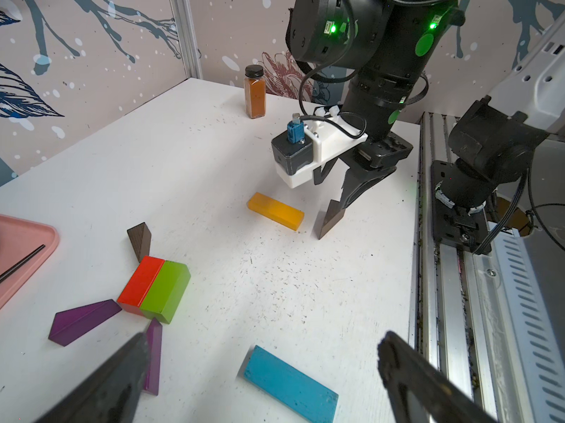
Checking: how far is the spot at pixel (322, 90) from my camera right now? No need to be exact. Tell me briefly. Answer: The spot at pixel (322, 90) sits about 707 mm away.
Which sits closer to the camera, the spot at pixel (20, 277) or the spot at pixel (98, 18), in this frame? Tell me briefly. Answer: Going with the spot at pixel (20, 277).
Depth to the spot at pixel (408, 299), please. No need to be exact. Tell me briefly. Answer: I'd say 318 mm.
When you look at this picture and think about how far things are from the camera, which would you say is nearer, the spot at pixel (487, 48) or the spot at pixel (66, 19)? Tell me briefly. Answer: The spot at pixel (66, 19) is nearer.
